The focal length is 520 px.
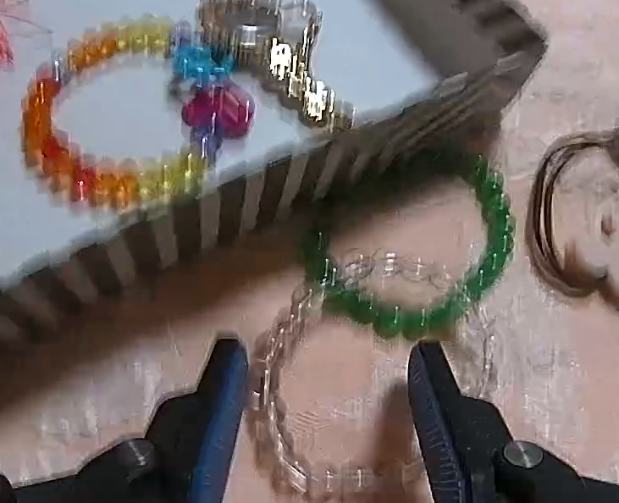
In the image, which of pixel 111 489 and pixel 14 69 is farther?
pixel 14 69

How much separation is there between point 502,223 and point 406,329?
4.9 centimetres

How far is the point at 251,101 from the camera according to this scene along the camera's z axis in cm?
15.6

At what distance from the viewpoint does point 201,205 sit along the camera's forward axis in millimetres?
108

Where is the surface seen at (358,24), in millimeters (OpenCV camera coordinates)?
(18, -84, 180)

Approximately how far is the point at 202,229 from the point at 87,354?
44mm

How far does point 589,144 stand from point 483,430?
0.460 feet

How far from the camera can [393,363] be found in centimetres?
13.3

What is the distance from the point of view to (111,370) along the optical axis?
121 millimetres

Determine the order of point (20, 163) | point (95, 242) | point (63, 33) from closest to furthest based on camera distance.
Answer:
point (95, 242) < point (20, 163) < point (63, 33)

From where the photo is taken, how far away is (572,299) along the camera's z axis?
5.86 inches

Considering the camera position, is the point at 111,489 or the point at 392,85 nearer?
the point at 111,489

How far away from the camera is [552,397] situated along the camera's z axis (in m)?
0.134

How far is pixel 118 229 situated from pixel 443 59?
13.4 cm

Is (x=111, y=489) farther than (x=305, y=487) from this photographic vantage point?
No

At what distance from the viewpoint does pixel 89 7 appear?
6.55 inches

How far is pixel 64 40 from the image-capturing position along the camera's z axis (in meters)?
0.159

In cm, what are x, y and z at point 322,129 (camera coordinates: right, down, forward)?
(0.4, -3.7, 15.7)

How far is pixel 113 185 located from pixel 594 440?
15.7 cm

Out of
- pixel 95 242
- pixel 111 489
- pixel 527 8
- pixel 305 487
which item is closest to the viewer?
pixel 111 489

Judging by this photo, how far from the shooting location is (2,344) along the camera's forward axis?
0.110 metres

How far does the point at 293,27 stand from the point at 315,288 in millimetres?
91

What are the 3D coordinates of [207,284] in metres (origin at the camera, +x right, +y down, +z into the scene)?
(-0.026, 0.009, 0.133)
